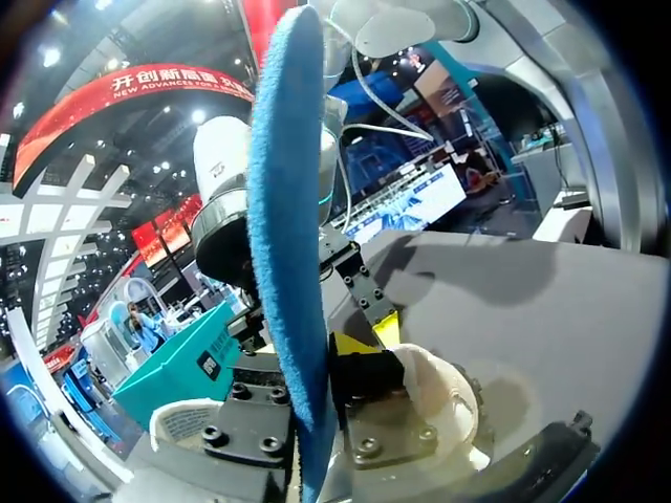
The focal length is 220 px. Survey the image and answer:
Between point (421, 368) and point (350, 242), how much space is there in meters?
0.104

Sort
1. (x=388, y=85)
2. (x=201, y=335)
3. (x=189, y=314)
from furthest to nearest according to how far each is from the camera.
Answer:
(x=189, y=314), (x=388, y=85), (x=201, y=335)

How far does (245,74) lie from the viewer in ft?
11.537

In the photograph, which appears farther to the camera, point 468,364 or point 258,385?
point 468,364

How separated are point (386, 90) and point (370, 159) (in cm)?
105.5

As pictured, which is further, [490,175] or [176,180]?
[176,180]

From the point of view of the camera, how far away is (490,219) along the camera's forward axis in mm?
1904

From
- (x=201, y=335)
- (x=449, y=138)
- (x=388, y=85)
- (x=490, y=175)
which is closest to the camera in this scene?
(x=201, y=335)

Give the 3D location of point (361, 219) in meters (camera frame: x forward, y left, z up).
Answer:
(2.396, -0.363, 0.341)

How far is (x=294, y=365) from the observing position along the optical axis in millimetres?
59

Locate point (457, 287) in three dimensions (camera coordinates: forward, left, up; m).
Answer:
(0.291, -0.195, -0.056)

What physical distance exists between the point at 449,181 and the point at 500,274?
2789 mm

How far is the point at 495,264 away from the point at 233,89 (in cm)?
524.1

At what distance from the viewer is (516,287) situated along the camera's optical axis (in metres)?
0.199

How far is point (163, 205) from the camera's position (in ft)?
15.680

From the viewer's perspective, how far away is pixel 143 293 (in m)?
4.132

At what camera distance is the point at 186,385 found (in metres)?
0.275

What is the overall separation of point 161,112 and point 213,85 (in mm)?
1244

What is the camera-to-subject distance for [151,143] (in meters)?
3.388

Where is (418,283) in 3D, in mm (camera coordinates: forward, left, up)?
(376, -164, -59)

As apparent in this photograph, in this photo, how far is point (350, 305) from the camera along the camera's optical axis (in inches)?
18.36

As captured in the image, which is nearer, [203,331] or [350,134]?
[203,331]

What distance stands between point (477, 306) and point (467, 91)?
86.11 inches
